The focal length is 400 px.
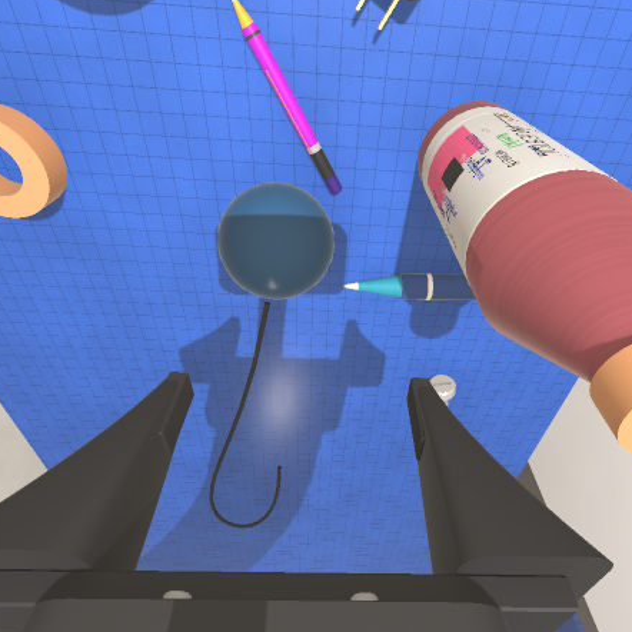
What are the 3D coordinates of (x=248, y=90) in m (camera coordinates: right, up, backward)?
(-0.036, 0.121, -0.215)

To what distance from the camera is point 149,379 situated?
0.364m

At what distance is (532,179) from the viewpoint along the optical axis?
0.415ft

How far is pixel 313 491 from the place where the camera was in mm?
478

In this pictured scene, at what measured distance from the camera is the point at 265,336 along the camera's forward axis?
327mm

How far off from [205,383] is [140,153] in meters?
0.200

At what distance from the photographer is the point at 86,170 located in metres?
0.248

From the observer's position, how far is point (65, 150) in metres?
0.241

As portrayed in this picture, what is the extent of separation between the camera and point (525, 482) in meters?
1.633

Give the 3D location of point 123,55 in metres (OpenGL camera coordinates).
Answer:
(-0.097, 0.134, -0.208)

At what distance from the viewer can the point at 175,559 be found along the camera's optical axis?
61.1cm

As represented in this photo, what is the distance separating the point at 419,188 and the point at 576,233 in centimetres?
14.8

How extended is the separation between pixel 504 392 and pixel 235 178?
29.4 centimetres
